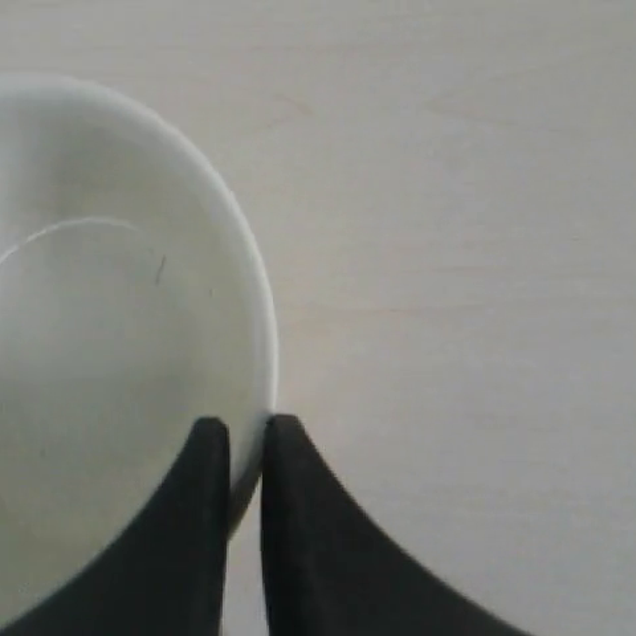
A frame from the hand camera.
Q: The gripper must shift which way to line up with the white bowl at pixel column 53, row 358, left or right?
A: left
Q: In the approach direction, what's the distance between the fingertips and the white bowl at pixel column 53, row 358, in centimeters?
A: 5.9 centimeters
